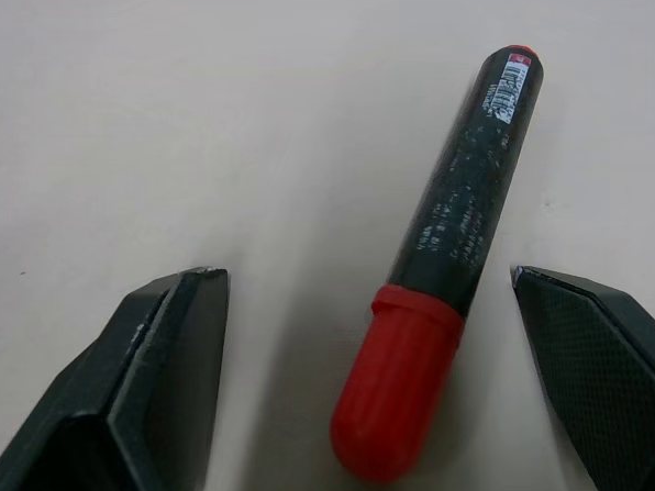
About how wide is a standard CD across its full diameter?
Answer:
About 12 cm
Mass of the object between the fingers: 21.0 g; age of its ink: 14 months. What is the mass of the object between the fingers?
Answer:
Its mass is 21.0 g.
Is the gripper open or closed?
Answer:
It is open.
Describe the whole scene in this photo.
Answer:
A marker with a dark barrel and a red cap lies at a slant on a plain, pale surface. Two black gripper fingers reach in from the lower left and lower right, one on each side of it.
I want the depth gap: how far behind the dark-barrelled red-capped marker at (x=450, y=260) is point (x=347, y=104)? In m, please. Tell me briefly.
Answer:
Point (x=347, y=104) sits 0.042 m further back.
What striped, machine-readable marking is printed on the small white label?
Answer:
Barcode
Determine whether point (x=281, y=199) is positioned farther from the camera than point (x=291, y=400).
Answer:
yes
